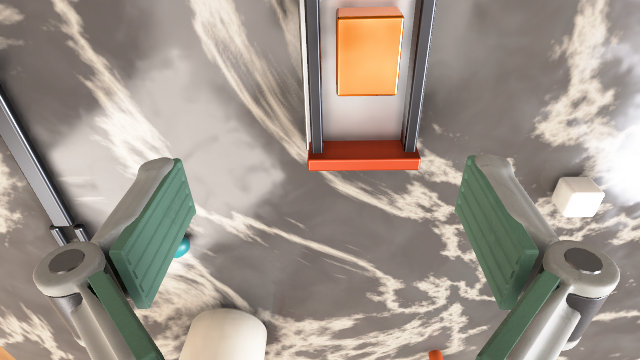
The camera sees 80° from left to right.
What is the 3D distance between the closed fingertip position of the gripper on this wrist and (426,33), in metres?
0.123

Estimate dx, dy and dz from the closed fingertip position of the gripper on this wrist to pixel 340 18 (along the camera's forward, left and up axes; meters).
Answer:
(0.064, -0.010, 0.086)

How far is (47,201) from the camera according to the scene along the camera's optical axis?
0.319m

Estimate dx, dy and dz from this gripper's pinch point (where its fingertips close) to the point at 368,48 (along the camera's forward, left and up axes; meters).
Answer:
(0.072, -0.025, 0.073)

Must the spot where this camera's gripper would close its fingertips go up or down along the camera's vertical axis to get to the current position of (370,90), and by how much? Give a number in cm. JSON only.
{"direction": "up", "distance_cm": 5.4}

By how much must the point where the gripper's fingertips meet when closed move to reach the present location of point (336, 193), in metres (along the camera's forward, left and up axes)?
(0.180, -0.013, -0.010)

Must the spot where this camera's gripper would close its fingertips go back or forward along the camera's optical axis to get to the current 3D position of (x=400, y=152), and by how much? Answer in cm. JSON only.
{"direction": "forward", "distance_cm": 11.8}

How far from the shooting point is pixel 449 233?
34.0 centimetres

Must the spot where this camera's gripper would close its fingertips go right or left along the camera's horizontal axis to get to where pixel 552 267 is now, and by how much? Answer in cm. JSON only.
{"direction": "right", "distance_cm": 5.2}

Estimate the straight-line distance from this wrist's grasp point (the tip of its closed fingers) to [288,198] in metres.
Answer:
0.187

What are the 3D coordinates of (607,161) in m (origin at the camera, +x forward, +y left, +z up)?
(0.292, -0.221, 0.014)

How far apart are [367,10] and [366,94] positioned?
4.5 centimetres

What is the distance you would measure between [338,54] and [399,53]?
0.110 feet

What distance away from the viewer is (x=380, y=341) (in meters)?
0.444

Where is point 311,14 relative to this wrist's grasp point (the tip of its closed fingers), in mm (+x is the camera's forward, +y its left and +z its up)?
(68, 6, 90)

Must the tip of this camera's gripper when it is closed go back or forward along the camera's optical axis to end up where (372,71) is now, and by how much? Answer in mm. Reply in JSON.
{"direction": "forward", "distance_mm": 80}

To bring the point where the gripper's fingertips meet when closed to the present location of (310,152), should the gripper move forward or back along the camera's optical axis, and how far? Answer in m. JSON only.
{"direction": "forward", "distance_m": 0.121}

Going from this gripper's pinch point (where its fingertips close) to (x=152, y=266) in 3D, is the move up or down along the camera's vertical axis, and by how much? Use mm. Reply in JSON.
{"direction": "down", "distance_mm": 24}

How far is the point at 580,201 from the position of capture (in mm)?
285

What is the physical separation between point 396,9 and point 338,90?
54 mm
